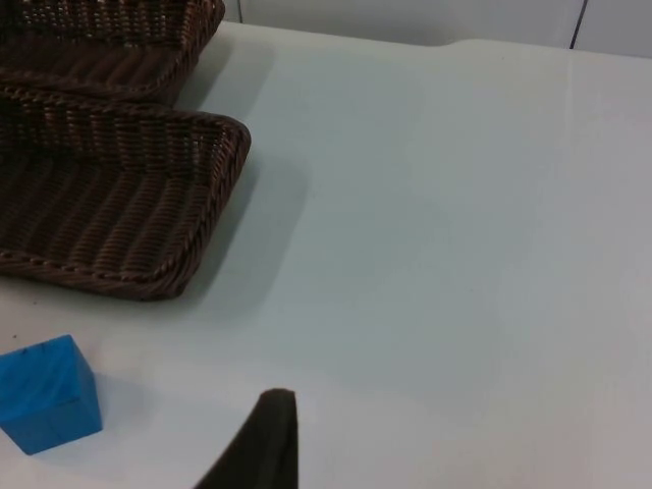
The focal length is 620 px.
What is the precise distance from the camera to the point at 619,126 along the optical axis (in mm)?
612

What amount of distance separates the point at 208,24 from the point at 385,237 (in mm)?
290

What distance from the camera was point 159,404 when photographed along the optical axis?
426 mm

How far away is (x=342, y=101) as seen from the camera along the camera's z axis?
0.647 meters

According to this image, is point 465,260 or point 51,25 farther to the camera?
point 51,25

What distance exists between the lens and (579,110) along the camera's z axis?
630 mm

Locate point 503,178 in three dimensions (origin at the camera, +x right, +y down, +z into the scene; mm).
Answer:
(163, -76, 566)

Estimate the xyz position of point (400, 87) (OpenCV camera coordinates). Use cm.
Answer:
(8.1, -18.6, 66.1)

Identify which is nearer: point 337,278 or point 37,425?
point 37,425

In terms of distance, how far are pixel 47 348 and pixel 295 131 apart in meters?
0.319

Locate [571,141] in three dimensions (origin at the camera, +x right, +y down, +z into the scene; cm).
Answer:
(23.5, -11.6, 59.9)

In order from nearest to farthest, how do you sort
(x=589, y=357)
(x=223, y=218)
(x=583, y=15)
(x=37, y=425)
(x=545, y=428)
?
(x=37, y=425) → (x=545, y=428) → (x=589, y=357) → (x=223, y=218) → (x=583, y=15)

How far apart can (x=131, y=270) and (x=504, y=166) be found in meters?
0.343

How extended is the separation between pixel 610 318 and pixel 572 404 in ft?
0.277

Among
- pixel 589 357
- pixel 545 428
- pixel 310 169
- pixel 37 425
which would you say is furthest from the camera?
pixel 310 169

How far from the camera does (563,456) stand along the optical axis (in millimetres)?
399

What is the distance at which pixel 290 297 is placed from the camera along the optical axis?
1.584 ft

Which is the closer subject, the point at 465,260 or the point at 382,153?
the point at 465,260

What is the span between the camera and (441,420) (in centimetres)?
41.6

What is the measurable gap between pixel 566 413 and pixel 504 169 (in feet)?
0.797

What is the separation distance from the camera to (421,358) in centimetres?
44.7

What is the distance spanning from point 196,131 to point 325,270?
166 millimetres

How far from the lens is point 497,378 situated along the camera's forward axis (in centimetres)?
43.5
